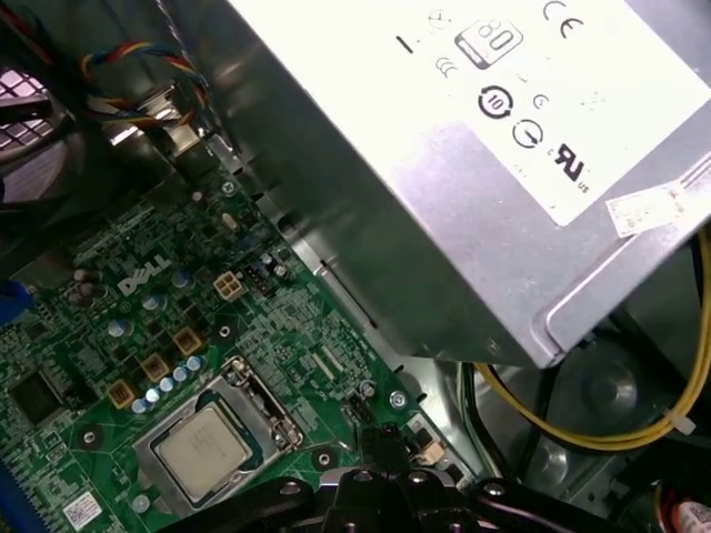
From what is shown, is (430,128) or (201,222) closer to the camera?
(430,128)

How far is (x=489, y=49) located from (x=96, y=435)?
218mm

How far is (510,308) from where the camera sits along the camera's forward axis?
0.07 meters

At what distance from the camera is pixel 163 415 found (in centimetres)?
20.0

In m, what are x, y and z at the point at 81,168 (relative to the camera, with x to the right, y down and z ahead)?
(-0.094, -0.036, 0.149)

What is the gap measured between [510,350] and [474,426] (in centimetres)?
13.8

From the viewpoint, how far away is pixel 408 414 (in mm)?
208

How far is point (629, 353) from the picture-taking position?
229 mm

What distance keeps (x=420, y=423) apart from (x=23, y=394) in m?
0.18

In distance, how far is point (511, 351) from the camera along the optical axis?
0.08 m

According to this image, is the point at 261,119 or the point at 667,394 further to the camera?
the point at 667,394

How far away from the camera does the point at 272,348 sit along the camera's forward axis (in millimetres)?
209

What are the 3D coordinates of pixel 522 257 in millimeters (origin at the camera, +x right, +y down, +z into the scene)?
(29, -3, 76)

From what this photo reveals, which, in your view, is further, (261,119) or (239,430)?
(239,430)

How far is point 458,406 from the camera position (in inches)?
8.54

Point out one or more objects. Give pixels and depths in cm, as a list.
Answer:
- power supply [467,168]: 7.8 cm
- cpu [209,446]: 19.4 cm

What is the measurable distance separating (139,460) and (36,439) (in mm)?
48

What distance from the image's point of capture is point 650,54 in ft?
0.28
